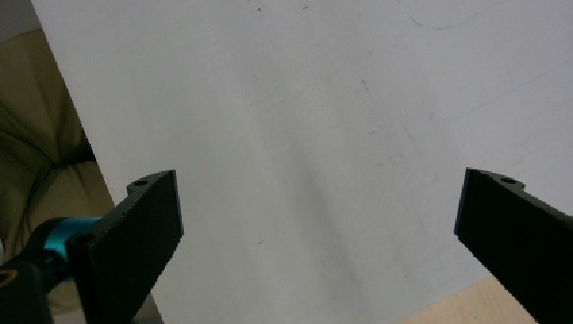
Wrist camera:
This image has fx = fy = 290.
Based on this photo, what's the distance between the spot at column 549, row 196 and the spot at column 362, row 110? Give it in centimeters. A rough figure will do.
16 centimeters
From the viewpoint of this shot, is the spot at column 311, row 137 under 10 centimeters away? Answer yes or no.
no
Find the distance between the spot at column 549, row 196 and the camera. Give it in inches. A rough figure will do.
9 inches
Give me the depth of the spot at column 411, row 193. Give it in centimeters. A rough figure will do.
24 centimeters
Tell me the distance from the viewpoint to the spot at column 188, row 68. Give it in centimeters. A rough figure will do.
26 centimeters
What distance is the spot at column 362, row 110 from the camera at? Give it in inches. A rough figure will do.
10 inches
